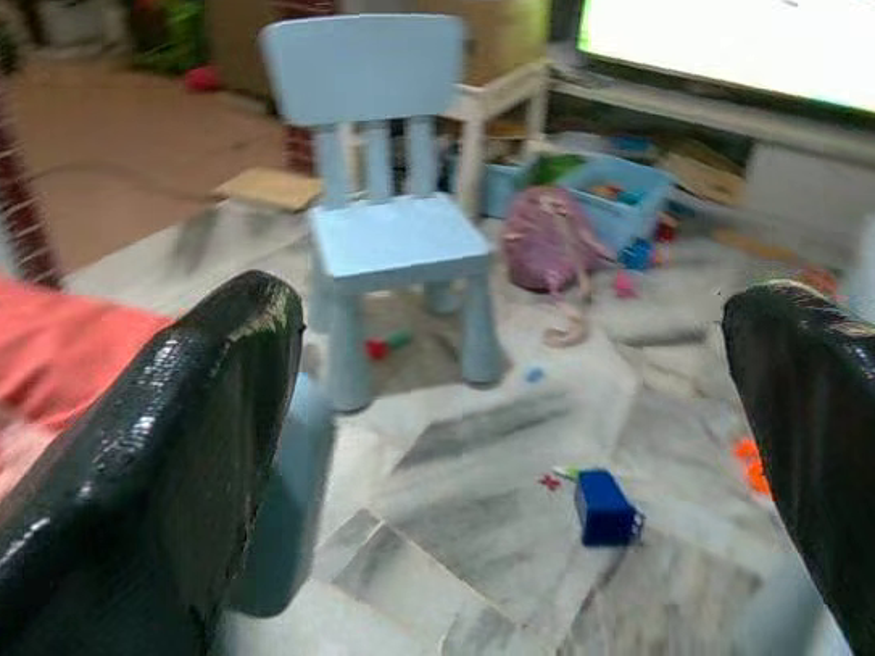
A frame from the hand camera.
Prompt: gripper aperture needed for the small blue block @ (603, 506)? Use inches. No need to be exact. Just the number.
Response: 3

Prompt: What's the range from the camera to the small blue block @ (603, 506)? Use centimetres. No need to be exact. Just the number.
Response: 101

